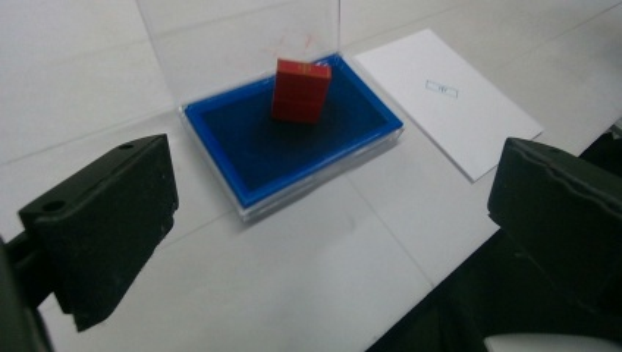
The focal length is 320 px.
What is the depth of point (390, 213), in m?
0.214
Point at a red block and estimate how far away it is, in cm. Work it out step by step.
Pixel: (302, 78)
Edges: (275, 88), (324, 96)
Size in the image = sqrt((324 - 275)^2 + (96 - 88)^2) = 50 px
Real size: about 3.1 cm
Distance = focal length * real size / size in the image = 320 * 3.1 / 50 = 19.8 cm
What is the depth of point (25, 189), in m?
0.178
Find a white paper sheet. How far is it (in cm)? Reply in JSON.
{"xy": [454, 104], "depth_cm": 27.9}
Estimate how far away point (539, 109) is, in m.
0.300
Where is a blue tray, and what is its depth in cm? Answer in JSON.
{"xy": [269, 153], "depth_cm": 20.4}
